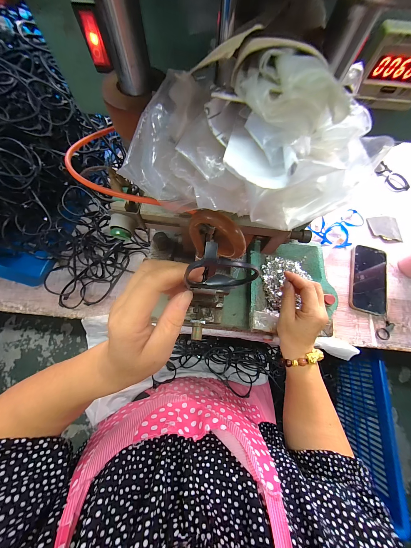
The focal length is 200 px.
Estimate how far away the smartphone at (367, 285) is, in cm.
44.8
